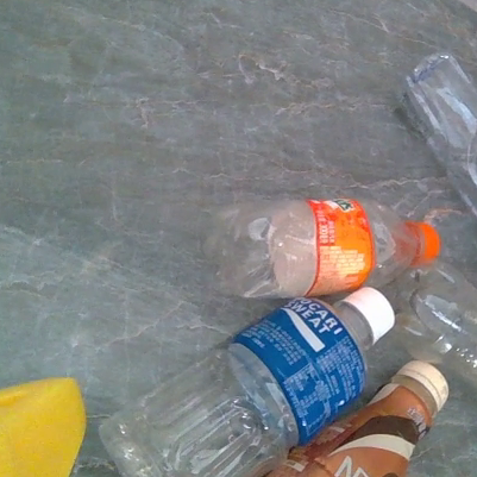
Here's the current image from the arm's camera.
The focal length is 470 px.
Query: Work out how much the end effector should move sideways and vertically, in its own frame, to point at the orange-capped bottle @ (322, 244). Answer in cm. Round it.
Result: right by 1; down by 5
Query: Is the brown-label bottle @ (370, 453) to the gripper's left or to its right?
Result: right
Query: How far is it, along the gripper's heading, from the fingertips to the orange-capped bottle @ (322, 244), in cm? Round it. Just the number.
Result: 16
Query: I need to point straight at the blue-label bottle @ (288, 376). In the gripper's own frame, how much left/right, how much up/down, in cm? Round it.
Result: left by 1; down by 9
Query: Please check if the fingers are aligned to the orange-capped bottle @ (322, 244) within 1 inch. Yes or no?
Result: No
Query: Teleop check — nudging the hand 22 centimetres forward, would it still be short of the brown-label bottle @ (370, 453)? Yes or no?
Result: No
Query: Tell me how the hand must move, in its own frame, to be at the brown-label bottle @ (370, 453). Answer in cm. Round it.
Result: right by 3; down by 13; forward by 9
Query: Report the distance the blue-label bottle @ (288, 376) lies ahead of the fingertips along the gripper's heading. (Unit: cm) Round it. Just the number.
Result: 9
